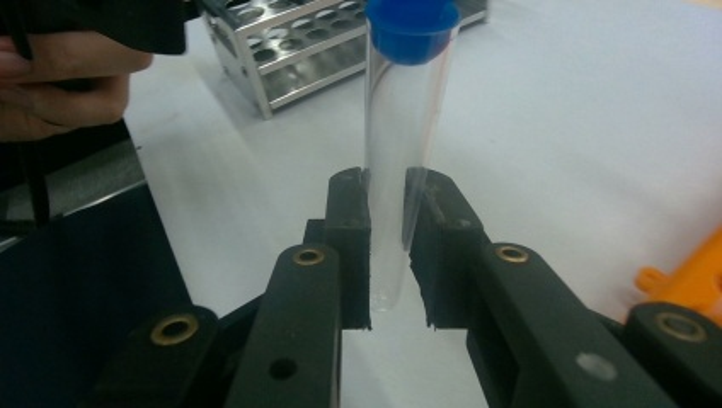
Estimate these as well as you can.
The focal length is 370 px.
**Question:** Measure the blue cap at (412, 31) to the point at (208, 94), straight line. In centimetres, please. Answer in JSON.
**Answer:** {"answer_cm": 31.9}

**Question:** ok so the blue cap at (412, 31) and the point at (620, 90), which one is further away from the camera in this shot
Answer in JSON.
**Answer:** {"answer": "point at (620, 90)"}

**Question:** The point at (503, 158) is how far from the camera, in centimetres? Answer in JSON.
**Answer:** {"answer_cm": 24.1}

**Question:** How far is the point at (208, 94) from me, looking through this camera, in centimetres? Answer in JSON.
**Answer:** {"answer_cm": 32.5}

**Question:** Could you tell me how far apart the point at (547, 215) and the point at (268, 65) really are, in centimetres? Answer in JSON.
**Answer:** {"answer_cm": 21.0}

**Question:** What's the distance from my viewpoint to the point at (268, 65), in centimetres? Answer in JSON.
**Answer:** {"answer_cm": 26.6}

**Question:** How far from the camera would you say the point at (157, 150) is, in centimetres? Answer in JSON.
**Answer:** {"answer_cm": 28.3}

